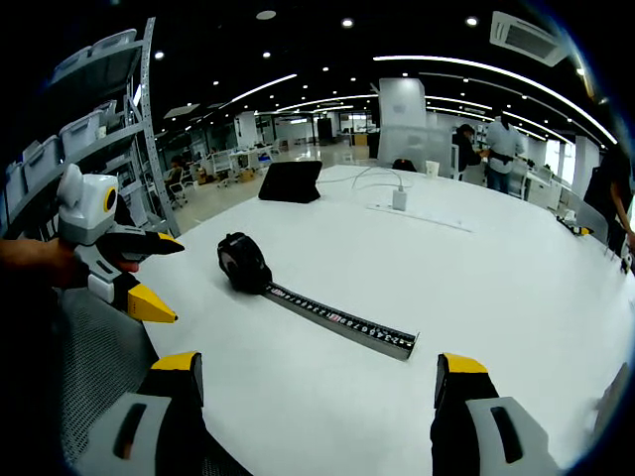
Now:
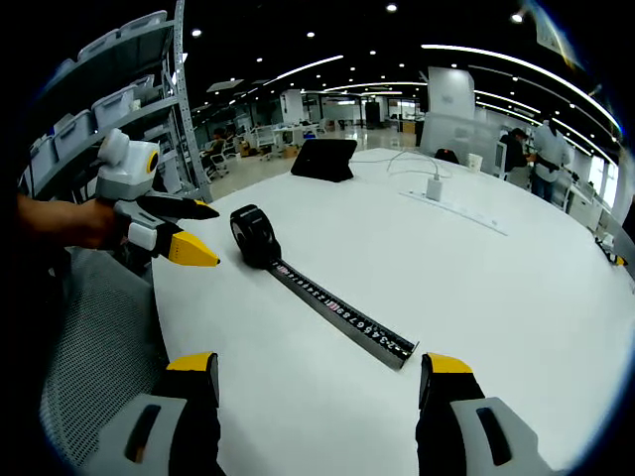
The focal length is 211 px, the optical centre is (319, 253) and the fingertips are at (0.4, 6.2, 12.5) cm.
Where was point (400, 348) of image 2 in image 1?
[403, 341]
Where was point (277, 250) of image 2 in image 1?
[268, 275]
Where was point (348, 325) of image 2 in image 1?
[353, 331]
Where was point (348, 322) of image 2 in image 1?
[353, 329]
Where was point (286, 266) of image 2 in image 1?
[280, 288]
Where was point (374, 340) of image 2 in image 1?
[380, 339]
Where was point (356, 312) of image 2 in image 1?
[358, 319]
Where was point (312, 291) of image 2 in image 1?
[311, 307]
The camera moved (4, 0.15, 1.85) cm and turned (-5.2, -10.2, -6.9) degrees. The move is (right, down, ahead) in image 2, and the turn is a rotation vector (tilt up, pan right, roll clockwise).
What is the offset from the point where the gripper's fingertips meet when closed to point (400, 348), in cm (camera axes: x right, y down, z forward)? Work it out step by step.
Match in image 1: (403, 341)
Lens distortion: large, but it has little effect on this depth
Corrected for the turn = (403, 341) rotated by (5.2, 10.2, 6.9) degrees = (435, 338)
Parallax in x = 435 - 400 = 35 px
Pixels from centre = 435 - 319 = 116 px
Depth = (focal length * move right - pixels from centre * move ahead) / parallax = (211 * 4 - 116 * 1.85) / 35 = (844 - 214.6) / 35 = 629.4 / 35 = 18.0 cm
Right of the camera ≈ 7.9 cm
Down from the camera ≈ 9.3 cm
From the fingertips = (right, down, depth) - fingertips = (7.9, 9.3, 18.0) - (0.4, 6.2, 12.5) = (7.5, 3.1, 5.5) cm
Between the fingers? no
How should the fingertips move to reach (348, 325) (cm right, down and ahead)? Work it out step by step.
Match in image 1: (353, 331)
Lens distortion: small
Corrected for the turn = (353, 331) rotated by (5.2, 10.2, 6.9) degrees = (383, 318)
Parallax in x = 383 - 348 = 35 px
Pixels from centre = 383 - 319 = 64 px
Depth = (focal length * move right - pixels from centre * move ahead) / parallax = (211 * 4 - 64 * 1.85) / 35 = (844 - 118.4) / 35 = 725.6 / 35 = 20.7 cm
Right of the camera ≈ 3.0 cm
Down from the camera ≈ 7.5 cm
From the fingertips = (right, down, depth) - fingertips = (3.0, 7.5, 20.7) - (0.4, 6.2, 12.5) = (2.6, 1.3, 8.2) cm
Between the fingers? no
